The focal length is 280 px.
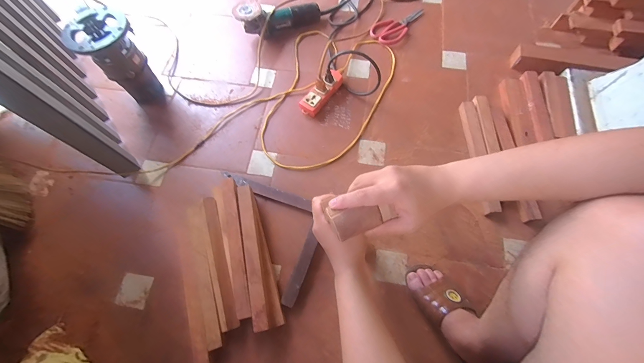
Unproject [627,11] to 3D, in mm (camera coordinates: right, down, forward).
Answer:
(949, -528, 883)

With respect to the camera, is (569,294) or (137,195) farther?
(137,195)

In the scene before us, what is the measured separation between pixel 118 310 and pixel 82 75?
0.73 m

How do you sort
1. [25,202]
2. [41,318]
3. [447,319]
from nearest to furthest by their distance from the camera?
[447,319] < [41,318] < [25,202]

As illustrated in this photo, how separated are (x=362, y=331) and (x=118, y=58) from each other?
0.86 metres

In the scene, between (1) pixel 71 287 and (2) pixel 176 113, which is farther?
(2) pixel 176 113

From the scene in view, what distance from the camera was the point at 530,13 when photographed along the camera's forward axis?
102.7 cm

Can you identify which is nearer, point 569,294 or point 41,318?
point 569,294

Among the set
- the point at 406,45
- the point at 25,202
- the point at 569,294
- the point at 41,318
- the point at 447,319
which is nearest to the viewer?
the point at 569,294

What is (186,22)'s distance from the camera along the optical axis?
1.07m

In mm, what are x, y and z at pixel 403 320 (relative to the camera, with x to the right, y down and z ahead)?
(184, 315, 646)

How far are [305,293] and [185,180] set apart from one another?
0.46 metres

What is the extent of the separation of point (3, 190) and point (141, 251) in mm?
405

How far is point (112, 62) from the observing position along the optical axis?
74.9 cm

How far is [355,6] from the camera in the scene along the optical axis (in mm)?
1087

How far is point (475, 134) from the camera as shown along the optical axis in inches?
31.82

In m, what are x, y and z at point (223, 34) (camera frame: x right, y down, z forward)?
(-0.356, -0.530, 1.030)

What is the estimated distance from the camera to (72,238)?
76.4 centimetres

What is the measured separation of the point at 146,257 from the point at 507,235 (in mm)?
924

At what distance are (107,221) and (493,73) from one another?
1.24 metres

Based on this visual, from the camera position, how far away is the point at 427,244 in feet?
2.37

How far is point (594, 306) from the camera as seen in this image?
0.850 feet

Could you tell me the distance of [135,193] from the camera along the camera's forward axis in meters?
0.80
